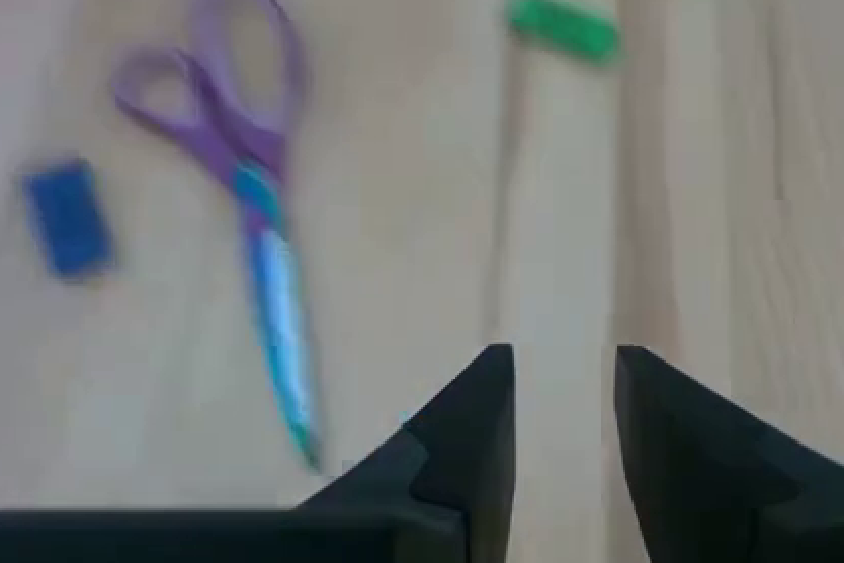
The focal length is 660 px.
Splitting the image down the middle, would the left piece hold less or more of the purple-blue scissors than the right piece?
Answer:
more
If I push the purple-blue scissors from its right side, will it move toward the centre or away from the centre of the photo?
Answer:
away from the centre
